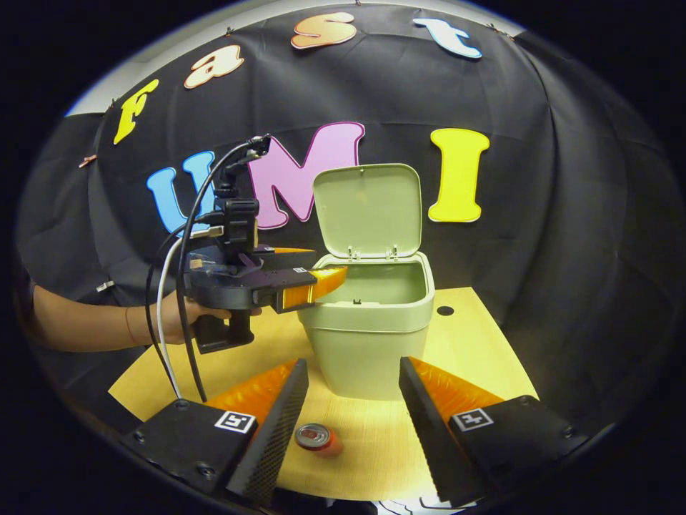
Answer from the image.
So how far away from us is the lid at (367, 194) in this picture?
379 millimetres
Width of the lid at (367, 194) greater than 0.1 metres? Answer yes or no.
yes
